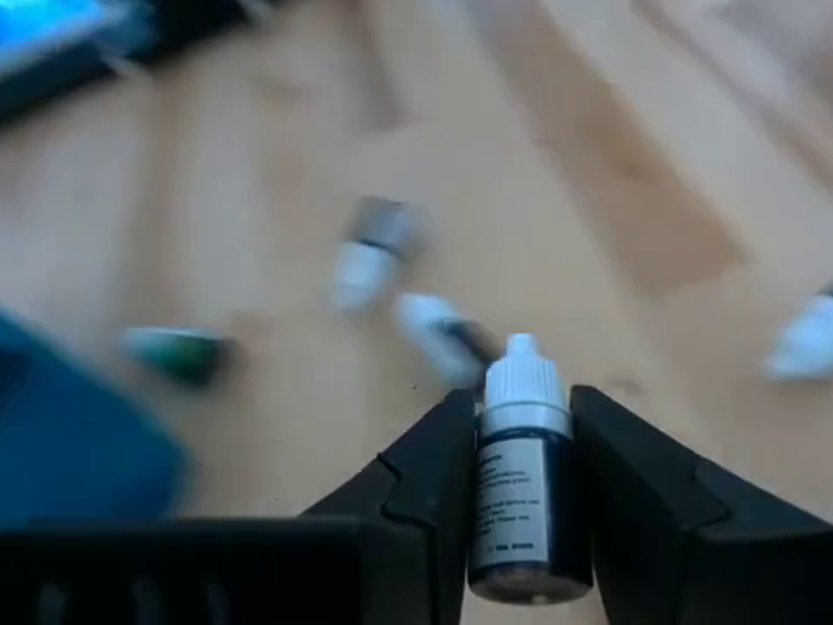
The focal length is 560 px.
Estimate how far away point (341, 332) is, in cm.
21.4
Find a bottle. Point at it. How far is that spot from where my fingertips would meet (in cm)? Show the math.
Where the fingertips would meet: at (527, 416), depth ~ 11.0 cm
Bottle: at (528, 552), depth ~ 7.6 cm
Forward = object depth - fingertip depth = 7.6 - 11.0 = -3.4 cm
Right of the fingertips ~ -0.3 cm
Down from the fingertips ~ 1.3 cm
Distance = sqrt(forward**2 + right**2 + down**2) = sqrt((-3.4)**2 + (-0.3)**2 + 1.3**2) = 3.7 cm
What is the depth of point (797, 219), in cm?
18.6
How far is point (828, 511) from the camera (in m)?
0.136
